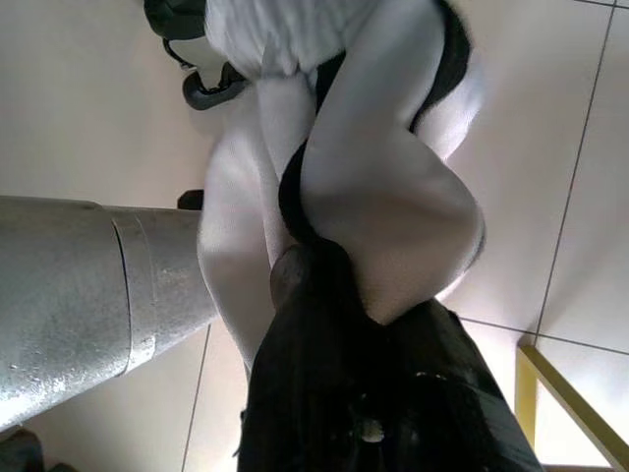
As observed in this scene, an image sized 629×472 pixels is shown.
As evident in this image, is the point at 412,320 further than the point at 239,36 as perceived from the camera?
No

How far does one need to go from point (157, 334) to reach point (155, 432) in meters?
0.76

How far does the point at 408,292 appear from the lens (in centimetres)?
6.4

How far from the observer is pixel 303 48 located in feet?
0.30

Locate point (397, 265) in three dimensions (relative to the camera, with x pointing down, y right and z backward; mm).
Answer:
(6, 14, -65)

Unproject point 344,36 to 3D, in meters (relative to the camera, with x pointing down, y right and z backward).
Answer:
(-0.043, 0.007, -0.087)

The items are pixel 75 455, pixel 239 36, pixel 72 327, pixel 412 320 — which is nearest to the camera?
pixel 412 320

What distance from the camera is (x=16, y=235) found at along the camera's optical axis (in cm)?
15.3

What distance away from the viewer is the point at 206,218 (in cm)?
11.9

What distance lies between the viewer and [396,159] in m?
0.07

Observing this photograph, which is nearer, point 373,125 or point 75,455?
point 373,125

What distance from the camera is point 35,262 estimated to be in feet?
0.50

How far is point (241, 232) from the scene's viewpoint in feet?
0.38

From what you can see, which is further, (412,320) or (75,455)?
(75,455)

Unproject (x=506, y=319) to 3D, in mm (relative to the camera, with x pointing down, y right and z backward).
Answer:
(150, 329, -661)

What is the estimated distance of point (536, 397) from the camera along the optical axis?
69.3 centimetres

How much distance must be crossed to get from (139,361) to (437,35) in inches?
7.44

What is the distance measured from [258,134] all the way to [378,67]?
0.04 metres

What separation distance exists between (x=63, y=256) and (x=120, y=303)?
0.03 metres

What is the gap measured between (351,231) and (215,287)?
5.9cm

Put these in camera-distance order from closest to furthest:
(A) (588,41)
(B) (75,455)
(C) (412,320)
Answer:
(C) (412,320) < (A) (588,41) < (B) (75,455)

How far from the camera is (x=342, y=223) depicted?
74 mm

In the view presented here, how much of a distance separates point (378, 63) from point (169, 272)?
0.16m
